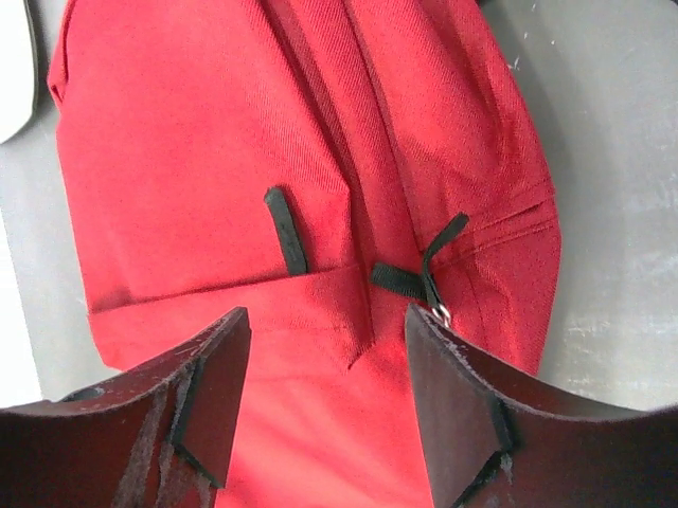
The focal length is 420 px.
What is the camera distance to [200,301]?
0.22 meters

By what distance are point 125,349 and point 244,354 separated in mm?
189

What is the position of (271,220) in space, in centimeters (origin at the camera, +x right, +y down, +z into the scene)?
(-3.1, -1.7, 19.1)

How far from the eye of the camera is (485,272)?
0.18 m

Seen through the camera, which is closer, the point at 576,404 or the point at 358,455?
the point at 576,404

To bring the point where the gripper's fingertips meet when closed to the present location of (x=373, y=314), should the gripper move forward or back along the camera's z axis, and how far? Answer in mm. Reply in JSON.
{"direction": "forward", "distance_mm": 46}

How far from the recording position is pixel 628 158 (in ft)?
0.59

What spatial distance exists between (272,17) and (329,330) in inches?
5.23

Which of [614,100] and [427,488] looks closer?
[614,100]

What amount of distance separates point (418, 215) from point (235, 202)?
0.288ft

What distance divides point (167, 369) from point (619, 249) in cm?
19.2

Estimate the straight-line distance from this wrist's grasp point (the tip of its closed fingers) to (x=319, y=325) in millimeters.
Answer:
31

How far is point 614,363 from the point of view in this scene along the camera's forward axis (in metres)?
0.19

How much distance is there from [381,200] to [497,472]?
13.2cm

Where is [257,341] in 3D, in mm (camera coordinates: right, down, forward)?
(-40, 42, 207)

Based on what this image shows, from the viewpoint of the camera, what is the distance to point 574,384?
204 mm

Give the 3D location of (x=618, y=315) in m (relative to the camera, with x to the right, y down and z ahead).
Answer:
(0.129, 0.027, 0.189)

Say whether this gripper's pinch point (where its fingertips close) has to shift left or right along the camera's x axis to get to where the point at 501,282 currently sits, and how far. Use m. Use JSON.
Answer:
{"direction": "right", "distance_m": 0.073}

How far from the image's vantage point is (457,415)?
8.7cm

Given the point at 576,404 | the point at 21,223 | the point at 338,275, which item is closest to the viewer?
the point at 576,404

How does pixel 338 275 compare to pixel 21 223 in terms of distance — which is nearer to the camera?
pixel 338 275

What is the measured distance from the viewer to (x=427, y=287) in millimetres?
185

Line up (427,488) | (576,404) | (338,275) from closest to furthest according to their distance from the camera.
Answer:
(576,404) → (338,275) → (427,488)

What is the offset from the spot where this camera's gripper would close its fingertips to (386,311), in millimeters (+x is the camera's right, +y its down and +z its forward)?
(26, 5, 46)

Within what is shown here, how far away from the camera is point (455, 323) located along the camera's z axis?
18.2cm

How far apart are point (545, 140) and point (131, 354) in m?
0.28

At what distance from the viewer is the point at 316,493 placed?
259 millimetres
